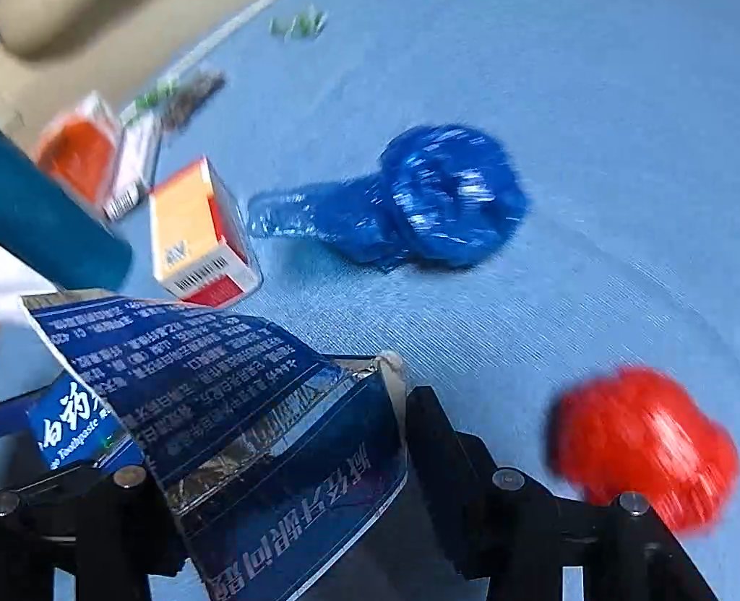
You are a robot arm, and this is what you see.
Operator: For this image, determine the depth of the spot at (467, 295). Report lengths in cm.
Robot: 21.0
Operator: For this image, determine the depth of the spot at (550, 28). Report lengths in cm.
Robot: 28.7
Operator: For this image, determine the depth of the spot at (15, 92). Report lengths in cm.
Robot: 40.2
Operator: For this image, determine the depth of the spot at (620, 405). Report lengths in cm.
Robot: 12.6
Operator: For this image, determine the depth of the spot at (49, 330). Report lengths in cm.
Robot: 7.7
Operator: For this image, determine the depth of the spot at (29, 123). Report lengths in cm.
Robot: 44.0
